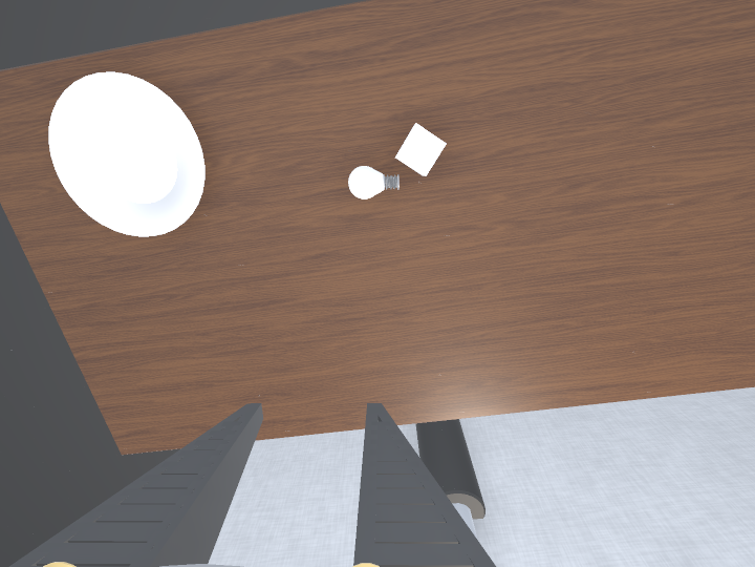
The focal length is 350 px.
the block lateral offset from jaws:
Right 6 centimetres.
forward end effector travel left to the block:
29 centimetres.
the bulb ahead of fingertips along the gripper's pointing direction:
30 centimetres.
